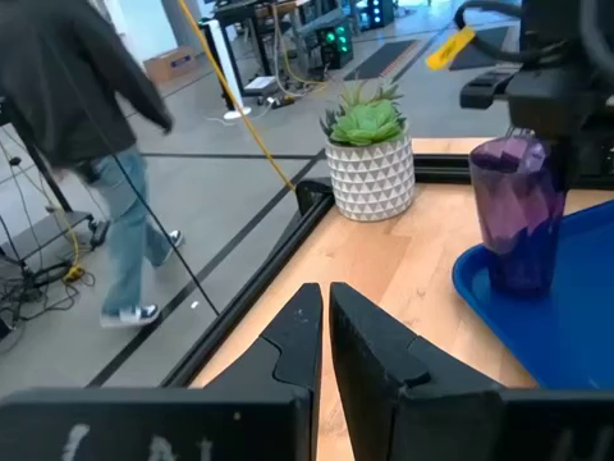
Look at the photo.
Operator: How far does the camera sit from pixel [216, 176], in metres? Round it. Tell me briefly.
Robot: The camera sees pixel [216, 176] at a depth of 3.32 metres.
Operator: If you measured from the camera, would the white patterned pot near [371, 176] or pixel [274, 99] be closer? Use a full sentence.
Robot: Between the white patterned pot near [371, 176] and pixel [274, 99], the one closer to the camera is the white patterned pot near [371, 176].
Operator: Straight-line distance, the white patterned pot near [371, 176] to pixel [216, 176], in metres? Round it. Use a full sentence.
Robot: The estimated distance from pixel [216, 176] to the white patterned pot near [371, 176] is 2.85 metres.
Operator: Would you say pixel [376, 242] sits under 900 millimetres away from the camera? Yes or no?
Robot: Yes
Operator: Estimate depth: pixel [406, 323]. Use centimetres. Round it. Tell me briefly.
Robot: Pixel [406, 323] sits 48 centimetres from the camera.
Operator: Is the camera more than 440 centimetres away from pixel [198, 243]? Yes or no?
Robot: No
